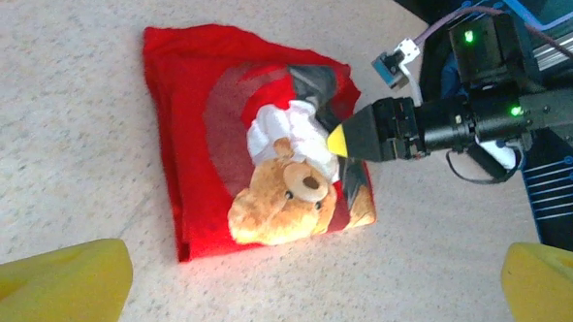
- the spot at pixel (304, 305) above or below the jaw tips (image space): below
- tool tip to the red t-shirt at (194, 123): 27.8 cm
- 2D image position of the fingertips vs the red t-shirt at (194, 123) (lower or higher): lower
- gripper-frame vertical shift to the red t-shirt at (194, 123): down: 8.6 cm
